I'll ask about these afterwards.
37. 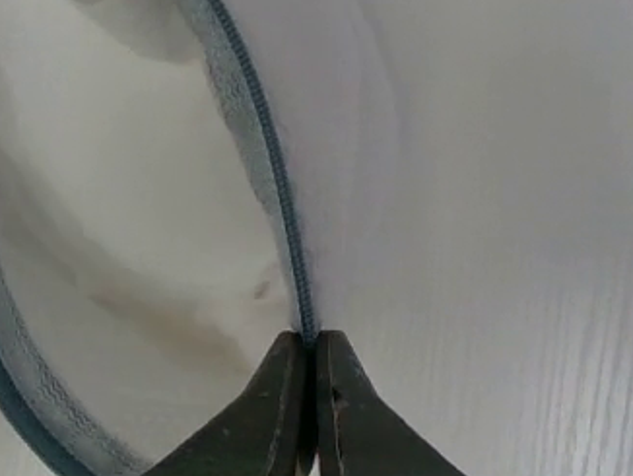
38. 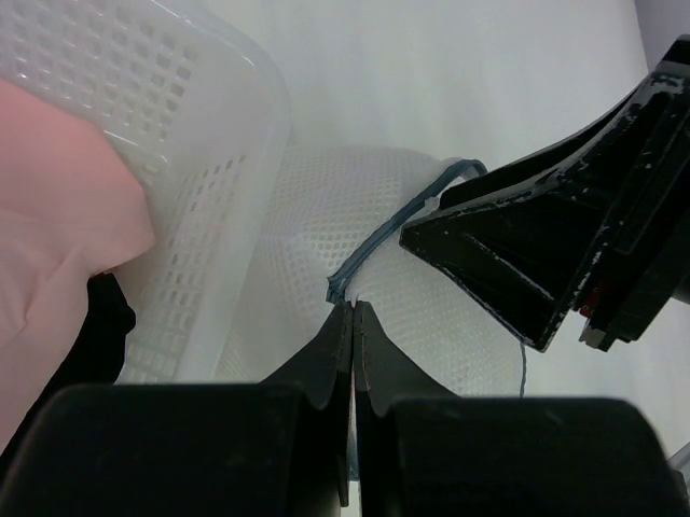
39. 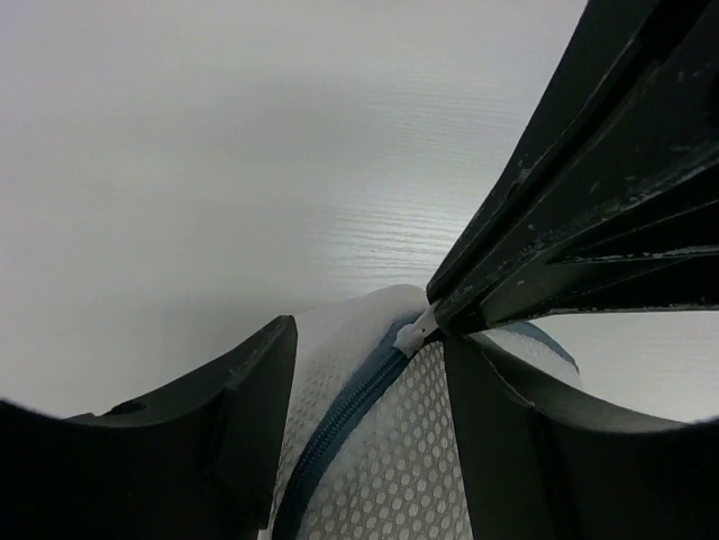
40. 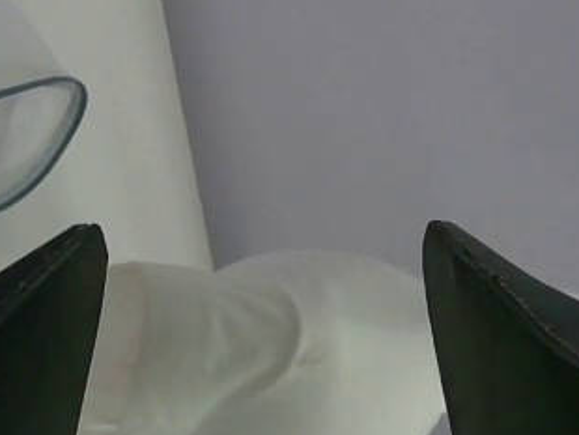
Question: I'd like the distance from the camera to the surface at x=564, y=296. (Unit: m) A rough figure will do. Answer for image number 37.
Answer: It's roughly 0.27m from the lens.

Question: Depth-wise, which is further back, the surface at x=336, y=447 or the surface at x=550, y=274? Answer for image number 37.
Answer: The surface at x=550, y=274 is the more distant one.

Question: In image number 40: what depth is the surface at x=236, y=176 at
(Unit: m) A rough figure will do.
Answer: Its depth is about 0.94m.

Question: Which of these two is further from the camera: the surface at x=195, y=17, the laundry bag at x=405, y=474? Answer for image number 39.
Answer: The farther one is the surface at x=195, y=17.

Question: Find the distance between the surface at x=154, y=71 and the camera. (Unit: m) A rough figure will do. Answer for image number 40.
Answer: The depth is 0.85m.

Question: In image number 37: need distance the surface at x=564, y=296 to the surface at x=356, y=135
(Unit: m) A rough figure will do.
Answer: The distance is about 0.09m.

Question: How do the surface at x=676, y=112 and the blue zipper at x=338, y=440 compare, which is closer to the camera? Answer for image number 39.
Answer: The surface at x=676, y=112 is closer to the camera.

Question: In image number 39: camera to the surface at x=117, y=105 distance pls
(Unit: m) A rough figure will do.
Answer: Somewhere near 0.29m.

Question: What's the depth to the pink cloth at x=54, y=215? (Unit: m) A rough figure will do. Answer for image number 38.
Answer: Roughly 0.22m from the viewpoint.

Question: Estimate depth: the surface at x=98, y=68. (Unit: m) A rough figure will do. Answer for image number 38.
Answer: Maybe 0.22m.

